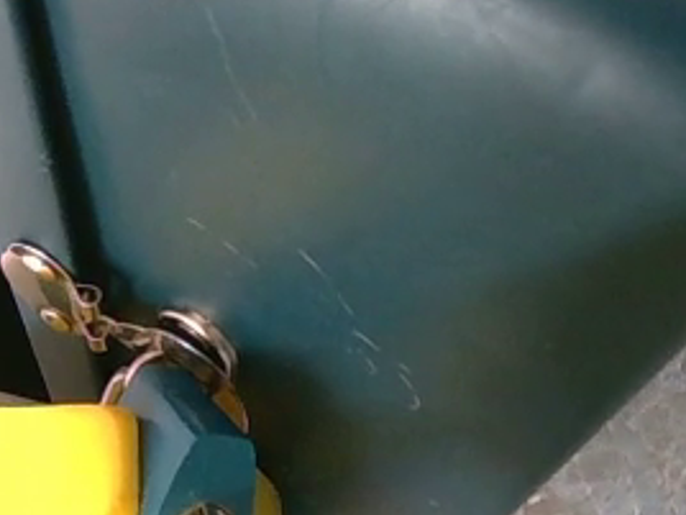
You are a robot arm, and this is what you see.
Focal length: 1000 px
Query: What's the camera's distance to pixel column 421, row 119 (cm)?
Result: The z-distance from the camera to pixel column 421, row 119 is 6.4 cm.
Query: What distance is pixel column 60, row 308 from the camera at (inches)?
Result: From the viewpoint of this photo, pixel column 60, row 308 is 5.1 in away.
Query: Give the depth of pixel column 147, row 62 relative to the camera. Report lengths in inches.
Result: The range from the camera to pixel column 147, row 62 is 3.2 in.
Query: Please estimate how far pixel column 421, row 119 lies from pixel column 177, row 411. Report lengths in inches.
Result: The direct distance between pixel column 421, row 119 and pixel column 177, row 411 works out to 2.4 in.
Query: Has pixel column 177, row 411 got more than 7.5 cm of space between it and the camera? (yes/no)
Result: Yes.
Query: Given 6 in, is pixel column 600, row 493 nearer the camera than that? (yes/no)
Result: No.
